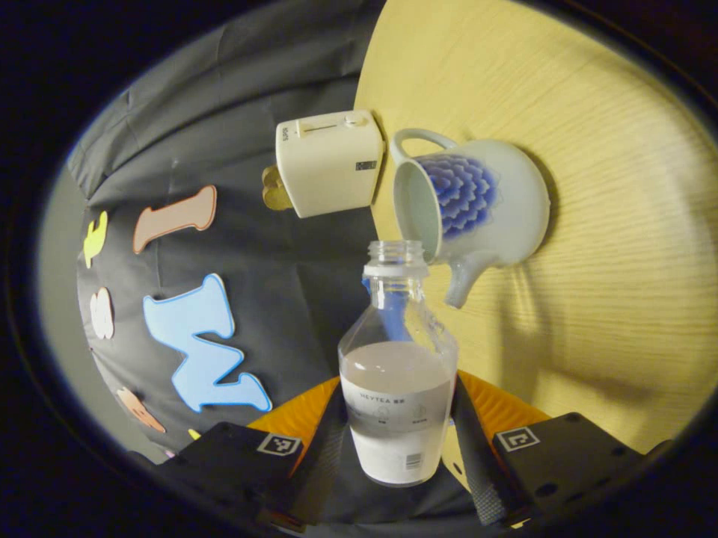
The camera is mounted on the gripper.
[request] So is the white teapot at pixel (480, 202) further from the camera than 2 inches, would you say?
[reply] yes
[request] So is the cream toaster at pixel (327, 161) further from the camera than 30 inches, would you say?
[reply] no
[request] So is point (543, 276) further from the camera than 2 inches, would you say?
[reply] yes
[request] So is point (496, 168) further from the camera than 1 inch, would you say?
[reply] yes
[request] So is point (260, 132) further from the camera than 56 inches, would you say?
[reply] no
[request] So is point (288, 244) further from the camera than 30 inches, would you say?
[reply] no
